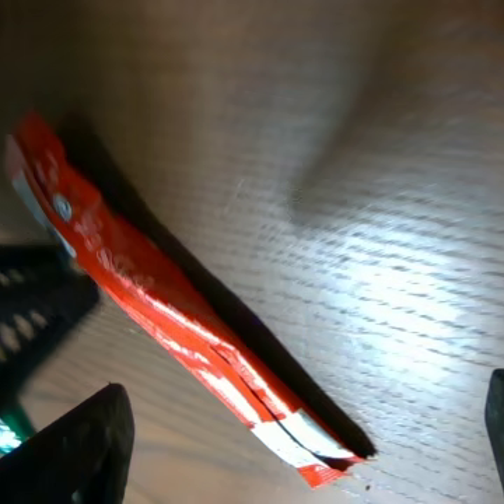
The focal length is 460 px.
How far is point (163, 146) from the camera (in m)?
0.128
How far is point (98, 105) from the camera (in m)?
0.130
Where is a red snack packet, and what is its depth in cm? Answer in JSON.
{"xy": [132, 270], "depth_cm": 13.5}
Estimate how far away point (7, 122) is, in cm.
14.8
